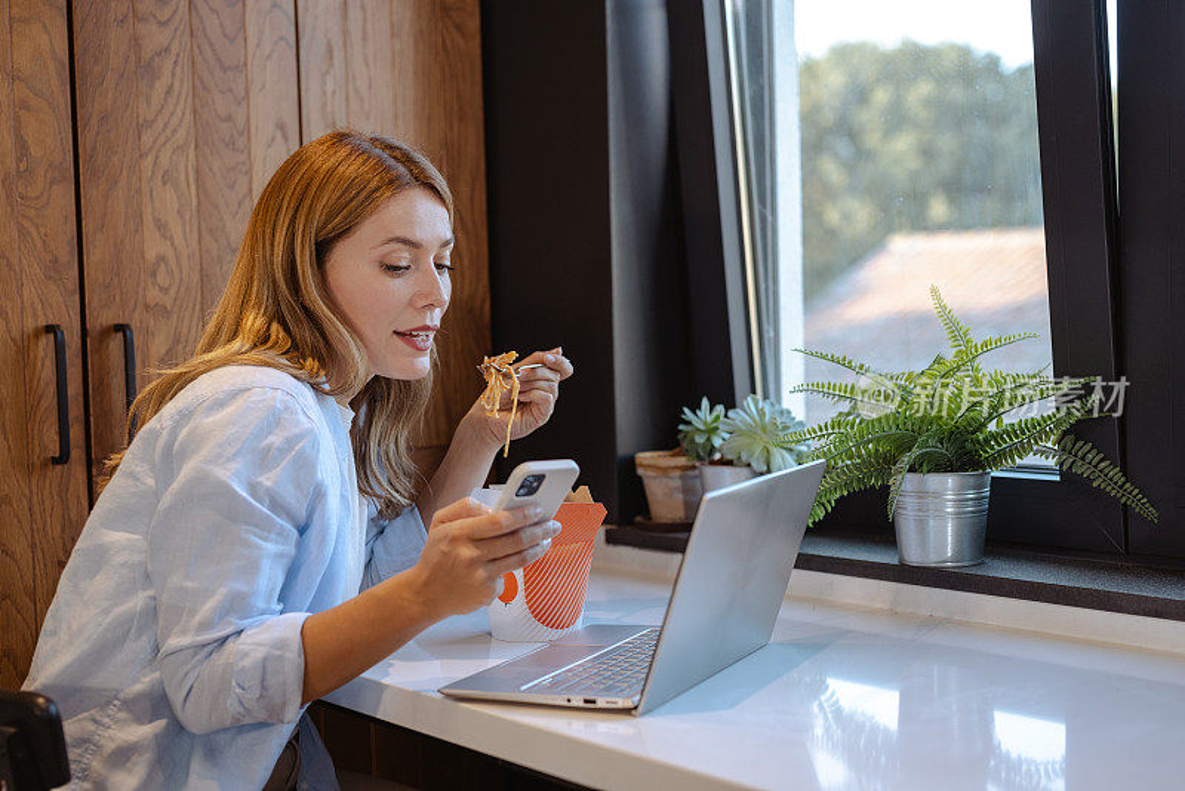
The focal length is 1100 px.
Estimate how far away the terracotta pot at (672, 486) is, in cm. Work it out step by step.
Endpoints: (669, 450), (669, 524)
Physical size ≈ 12.7 cm
Apparent size = 524 - 450 = 74 px
Depth = focal length · physical size / apparent size = 1100 · 12.7 / 74 = 188.8 cm
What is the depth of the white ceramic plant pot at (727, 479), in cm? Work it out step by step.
Endpoints: (700, 480), (756, 474)
Physical size ≈ 9.1 cm
Apparent size = √((756 - 700)² + (480 - 474)²) = 56 px
Depth = focal length · physical size / apparent size = 1100 · 9.1 / 56 = 178.8 cm
